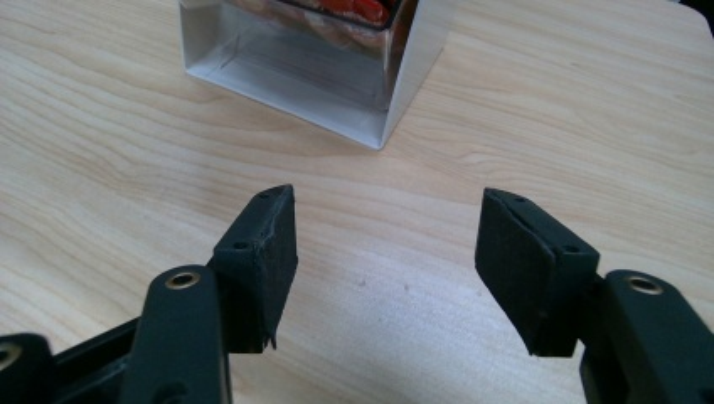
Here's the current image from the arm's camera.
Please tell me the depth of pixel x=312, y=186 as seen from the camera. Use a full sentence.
From where the picture was taken, pixel x=312, y=186 is about 18.8 centimetres away.
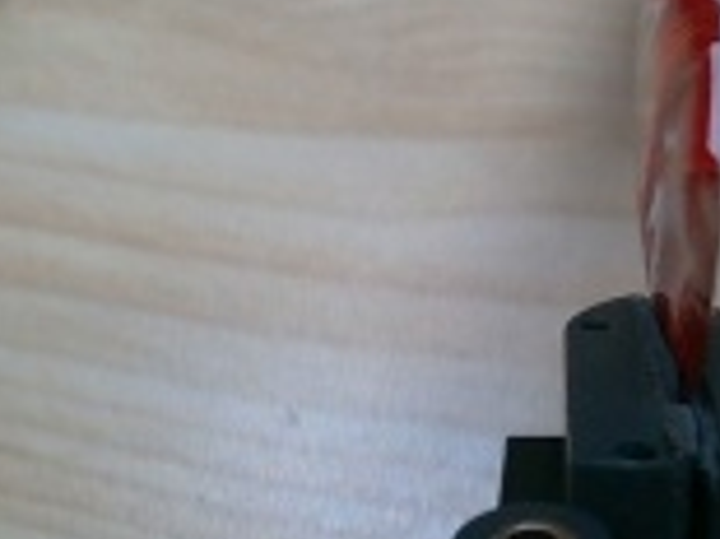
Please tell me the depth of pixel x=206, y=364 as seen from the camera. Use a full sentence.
From where the picture was taken, pixel x=206, y=364 is about 13.4 centimetres away.
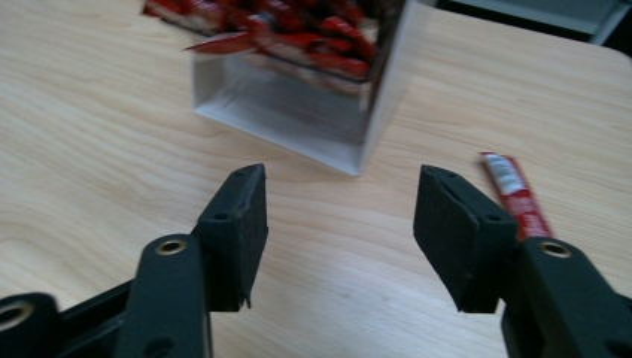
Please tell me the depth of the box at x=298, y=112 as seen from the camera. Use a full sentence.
From where the picture was taken, the box at x=298, y=112 is about 25.2 centimetres away.
